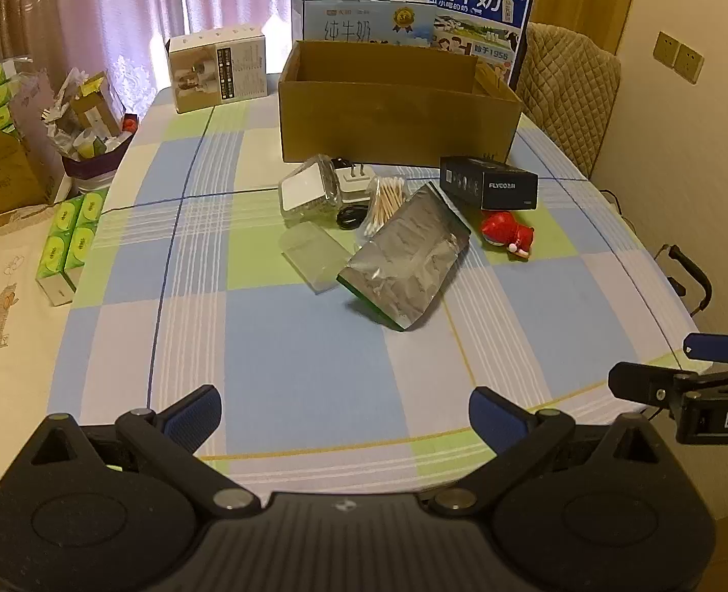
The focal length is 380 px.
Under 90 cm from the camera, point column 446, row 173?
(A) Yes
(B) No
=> (A) Yes
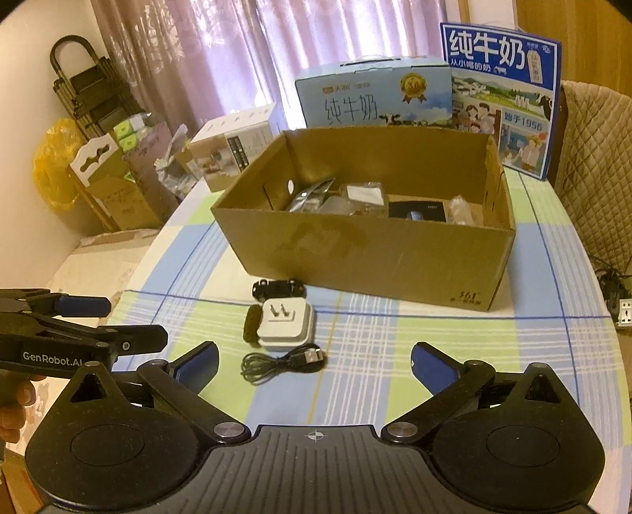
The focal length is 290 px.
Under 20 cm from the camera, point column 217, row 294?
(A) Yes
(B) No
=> (B) No
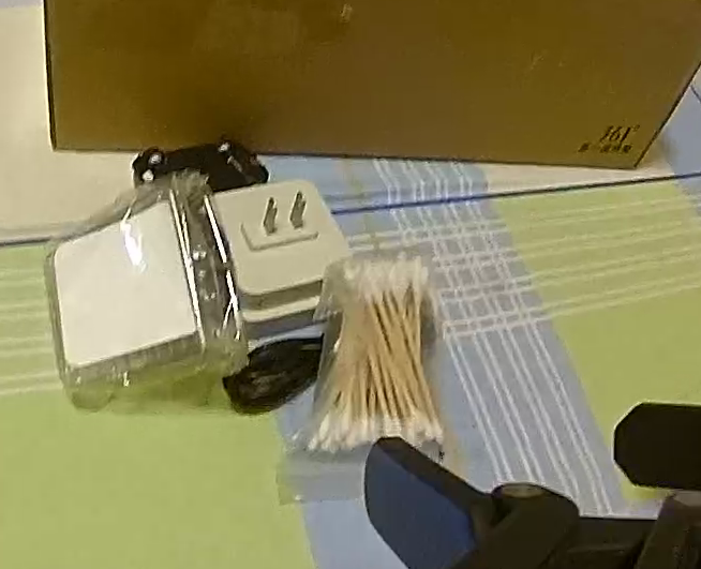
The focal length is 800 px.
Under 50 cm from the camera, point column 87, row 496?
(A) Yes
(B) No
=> (A) Yes
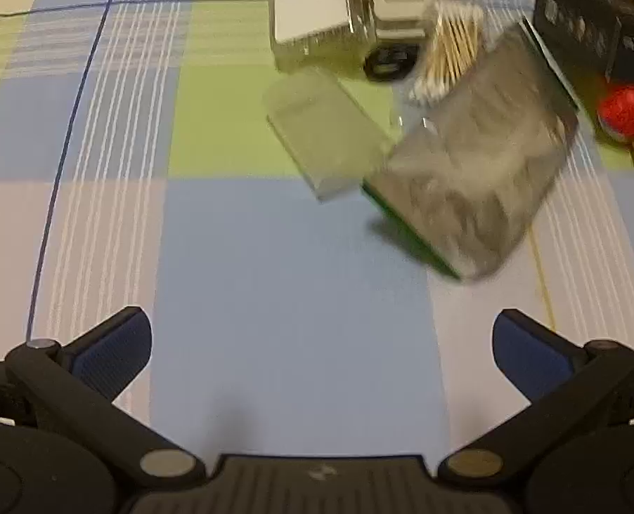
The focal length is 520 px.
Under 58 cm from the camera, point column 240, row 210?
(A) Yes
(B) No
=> (A) Yes
